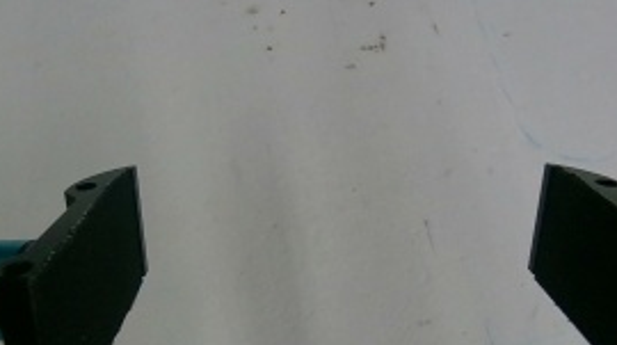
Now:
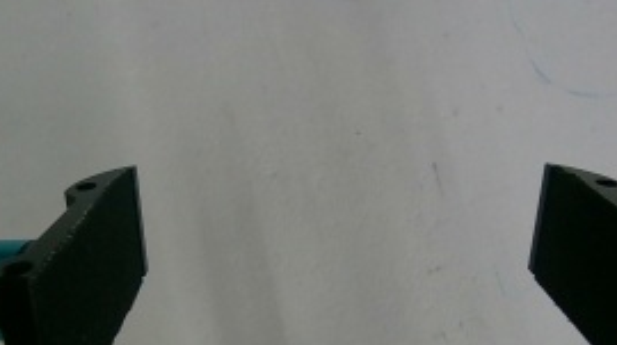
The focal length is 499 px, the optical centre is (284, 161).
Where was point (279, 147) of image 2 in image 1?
[281, 200]
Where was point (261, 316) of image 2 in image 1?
out of view
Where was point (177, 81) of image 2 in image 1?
[191, 139]
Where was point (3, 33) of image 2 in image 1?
[46, 94]
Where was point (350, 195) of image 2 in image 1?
[345, 247]
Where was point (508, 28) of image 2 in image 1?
[499, 96]
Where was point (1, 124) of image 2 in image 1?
[37, 172]
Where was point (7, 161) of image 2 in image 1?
[40, 204]
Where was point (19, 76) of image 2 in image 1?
[56, 132]
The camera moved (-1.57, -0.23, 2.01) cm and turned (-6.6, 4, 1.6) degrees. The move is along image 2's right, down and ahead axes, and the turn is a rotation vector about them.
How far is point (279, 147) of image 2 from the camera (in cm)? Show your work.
In image 1: (281, 200)
Lens distortion: small
Corrected for the turn = (281, 200) rotated by (6.6, -4, -1.6) degrees = (246, 143)
Disparity in x = 246 - 279 = -33 px
Pixels from centre = 246 - 284 = -38 px
Depth = (focal length * move right - pixels from centre * move ahead) / disparity = (499 * (-1.57) - (-38) * 2.01) / (-33) = (-783.43 - (-76.38)) / (-33) = -707.05 / (-33) = 21.4 cm
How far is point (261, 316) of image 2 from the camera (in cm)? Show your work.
In image 1: out of view, so can't triangulate
Depth ~ 19.8 cm
